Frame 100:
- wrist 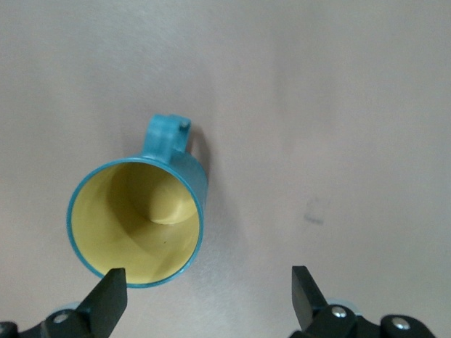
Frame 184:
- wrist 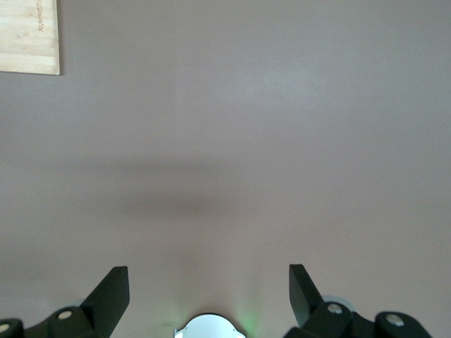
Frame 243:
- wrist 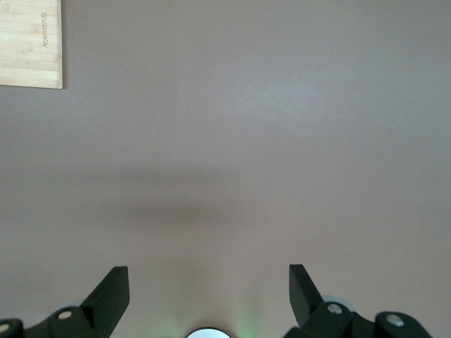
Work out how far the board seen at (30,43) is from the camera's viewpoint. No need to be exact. Somewhere near 59 cm.
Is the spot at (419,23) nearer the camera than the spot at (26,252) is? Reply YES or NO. YES
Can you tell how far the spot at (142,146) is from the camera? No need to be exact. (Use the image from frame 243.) The camera is 64 cm from the spot at (142,146).
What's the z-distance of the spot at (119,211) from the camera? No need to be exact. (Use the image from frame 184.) Somewhere near 67 cm.
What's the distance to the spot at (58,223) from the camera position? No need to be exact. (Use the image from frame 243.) Roughly 67 cm.
